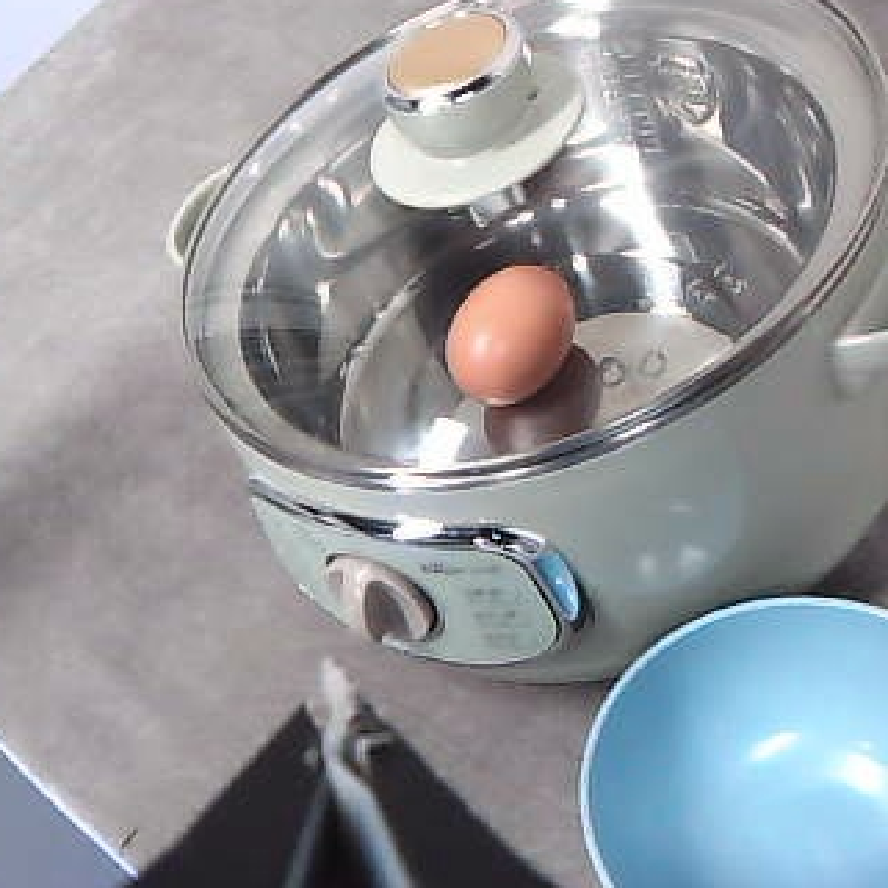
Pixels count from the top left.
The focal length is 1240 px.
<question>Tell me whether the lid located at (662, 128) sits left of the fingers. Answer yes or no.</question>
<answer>No</answer>
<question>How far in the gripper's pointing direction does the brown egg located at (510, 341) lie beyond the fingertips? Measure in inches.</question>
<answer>~13 inches</answer>
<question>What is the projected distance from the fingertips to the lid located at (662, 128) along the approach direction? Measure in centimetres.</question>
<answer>~35 centimetres</answer>
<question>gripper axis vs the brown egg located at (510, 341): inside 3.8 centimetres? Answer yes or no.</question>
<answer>No</answer>
